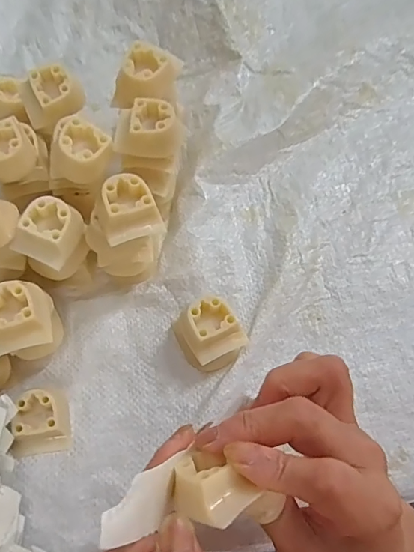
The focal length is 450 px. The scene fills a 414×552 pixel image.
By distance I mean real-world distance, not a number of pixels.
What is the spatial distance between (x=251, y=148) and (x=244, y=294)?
12.4cm

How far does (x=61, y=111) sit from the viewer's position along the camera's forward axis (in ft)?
1.138

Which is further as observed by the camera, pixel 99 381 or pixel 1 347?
pixel 99 381

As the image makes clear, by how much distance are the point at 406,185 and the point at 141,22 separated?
0.895ft

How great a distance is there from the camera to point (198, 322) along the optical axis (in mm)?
310

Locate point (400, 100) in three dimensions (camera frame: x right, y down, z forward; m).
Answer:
(0.170, -0.153, 0.445)

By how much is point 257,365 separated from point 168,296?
0.083 meters

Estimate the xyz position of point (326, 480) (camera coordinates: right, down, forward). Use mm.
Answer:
(45, 77, 165)

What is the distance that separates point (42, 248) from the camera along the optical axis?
290mm

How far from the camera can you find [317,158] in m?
0.409

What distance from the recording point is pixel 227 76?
1.377 feet

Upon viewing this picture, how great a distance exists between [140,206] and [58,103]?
0.399 ft

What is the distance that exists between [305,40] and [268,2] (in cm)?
5.5

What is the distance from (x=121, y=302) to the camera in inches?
13.09

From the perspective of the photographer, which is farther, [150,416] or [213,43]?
[213,43]

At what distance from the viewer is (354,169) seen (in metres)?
0.408

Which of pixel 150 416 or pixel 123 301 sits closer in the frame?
pixel 150 416

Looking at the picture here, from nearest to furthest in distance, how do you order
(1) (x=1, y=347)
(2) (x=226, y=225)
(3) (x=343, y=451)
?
(3) (x=343, y=451) → (1) (x=1, y=347) → (2) (x=226, y=225)

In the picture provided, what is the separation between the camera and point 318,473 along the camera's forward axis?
0.166 metres

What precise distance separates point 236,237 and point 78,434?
0.631 feet

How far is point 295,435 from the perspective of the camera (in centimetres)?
18.4

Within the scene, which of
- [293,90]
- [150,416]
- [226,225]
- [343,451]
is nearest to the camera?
[343,451]

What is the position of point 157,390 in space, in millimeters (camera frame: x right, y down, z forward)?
(-35, 82, 311)
